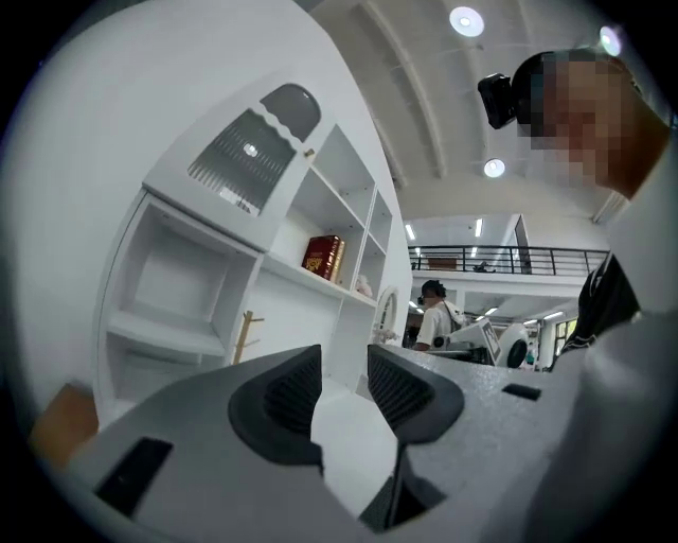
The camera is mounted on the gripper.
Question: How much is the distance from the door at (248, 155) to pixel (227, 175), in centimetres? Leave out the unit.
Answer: 7.7

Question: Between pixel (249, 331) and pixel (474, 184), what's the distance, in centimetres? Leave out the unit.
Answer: 637.7

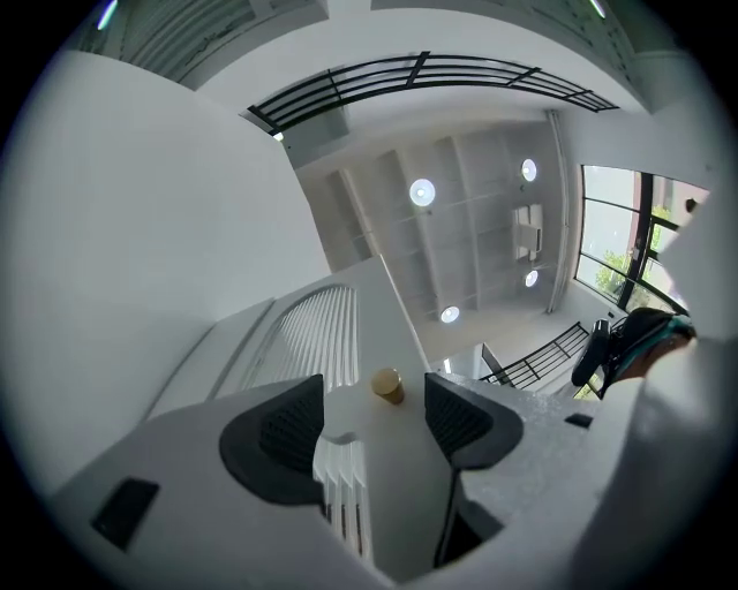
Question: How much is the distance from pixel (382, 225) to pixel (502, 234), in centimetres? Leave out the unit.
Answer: 339.5

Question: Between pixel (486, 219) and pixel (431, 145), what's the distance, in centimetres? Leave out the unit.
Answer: 231.1

